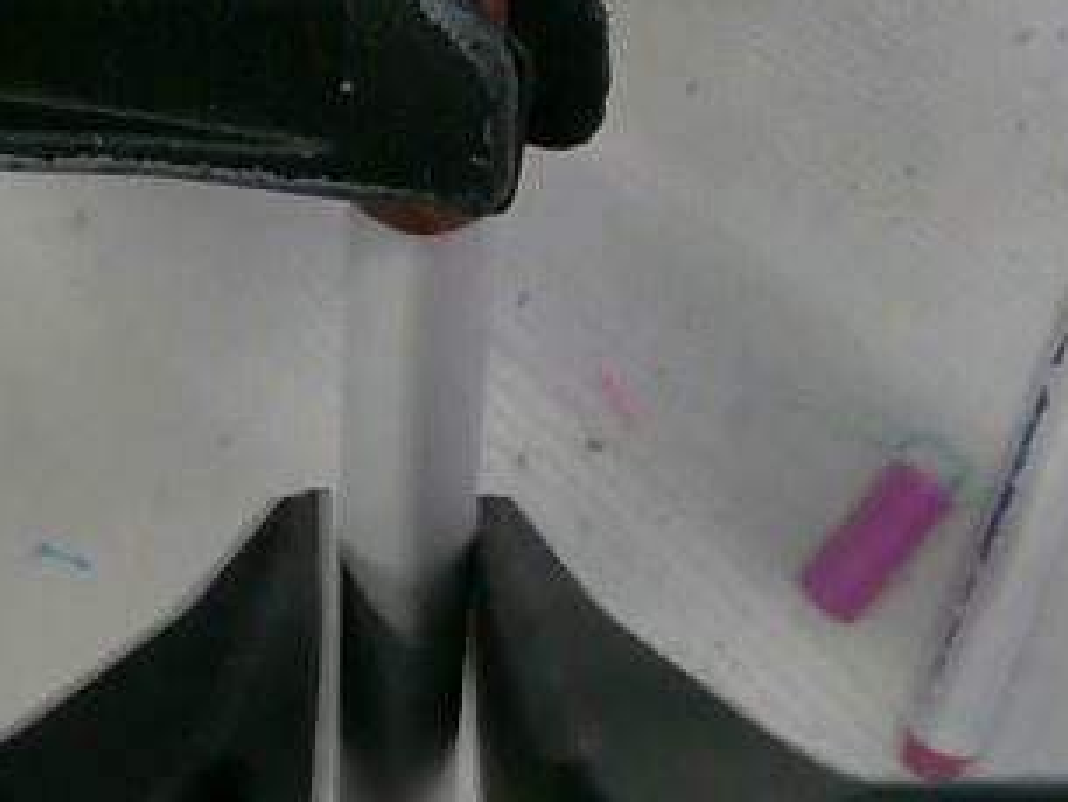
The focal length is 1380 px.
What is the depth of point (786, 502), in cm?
26.1
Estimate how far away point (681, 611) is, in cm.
26.8
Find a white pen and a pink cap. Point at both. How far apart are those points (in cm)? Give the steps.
White pen: at (1045, 488), depth ≈ 24.3 cm
Pink cap: at (905, 506), depth ≈ 24.8 cm
Difference across the image ≈ 2.4 cm
Depth difference = 24.8 − 24.3 = 0.5 cm
Total distance = √(difference across the image² + depth difference²) = √(2.4² + 0.5²) = 2.5 cm
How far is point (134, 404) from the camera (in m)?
0.320
